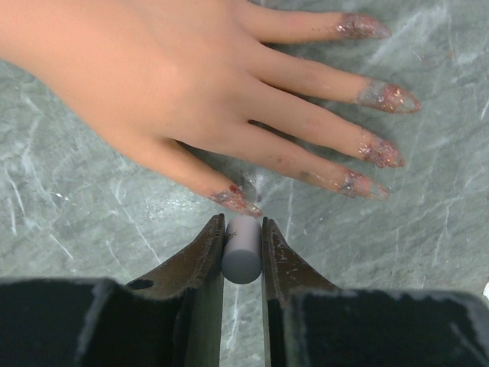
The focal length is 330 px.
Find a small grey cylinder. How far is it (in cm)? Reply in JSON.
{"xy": [242, 252], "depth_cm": 11.8}
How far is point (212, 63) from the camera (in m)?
0.134
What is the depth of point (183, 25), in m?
0.129
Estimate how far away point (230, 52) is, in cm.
13.7
